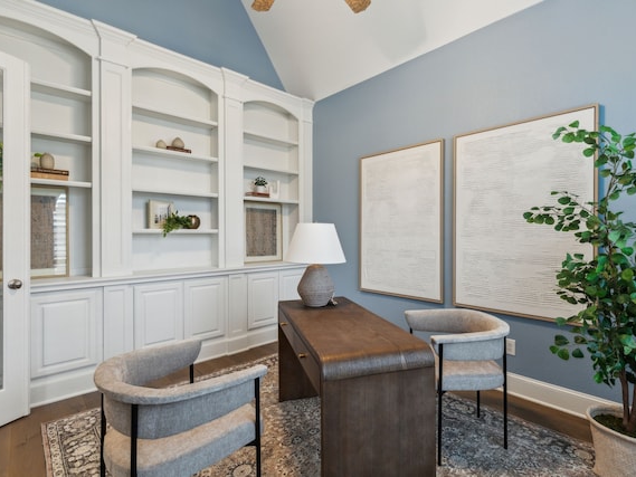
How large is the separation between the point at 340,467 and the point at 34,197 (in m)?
2.94

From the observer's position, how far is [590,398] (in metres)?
2.16

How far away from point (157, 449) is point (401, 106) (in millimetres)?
3184

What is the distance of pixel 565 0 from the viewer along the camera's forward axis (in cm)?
225

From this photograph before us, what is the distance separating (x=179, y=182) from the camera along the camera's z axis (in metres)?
3.45

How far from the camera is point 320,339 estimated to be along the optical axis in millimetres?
1594

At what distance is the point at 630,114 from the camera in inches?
79.4

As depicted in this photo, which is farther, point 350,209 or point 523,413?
point 350,209

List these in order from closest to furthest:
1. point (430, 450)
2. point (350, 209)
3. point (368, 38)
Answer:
point (430, 450) < point (368, 38) < point (350, 209)

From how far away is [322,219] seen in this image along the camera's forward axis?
417 cm

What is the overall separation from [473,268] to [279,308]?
158 centimetres

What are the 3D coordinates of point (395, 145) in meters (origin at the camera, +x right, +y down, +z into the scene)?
(0.77, -0.92, 3.32)

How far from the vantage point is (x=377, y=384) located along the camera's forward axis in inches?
54.6

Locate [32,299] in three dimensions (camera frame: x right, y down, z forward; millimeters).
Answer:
(-1971, 426, 2403)

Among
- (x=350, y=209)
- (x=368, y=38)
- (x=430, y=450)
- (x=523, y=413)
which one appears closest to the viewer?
(x=430, y=450)

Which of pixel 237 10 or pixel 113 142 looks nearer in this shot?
pixel 113 142

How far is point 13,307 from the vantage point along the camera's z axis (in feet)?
7.30

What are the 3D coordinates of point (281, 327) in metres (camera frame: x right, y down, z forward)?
(-0.25, 0.61, 2.33)

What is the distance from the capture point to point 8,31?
8.50 feet

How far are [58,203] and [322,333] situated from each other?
2.50 metres

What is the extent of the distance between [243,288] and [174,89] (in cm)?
209

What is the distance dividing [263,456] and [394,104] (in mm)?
3089

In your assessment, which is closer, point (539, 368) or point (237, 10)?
point (539, 368)
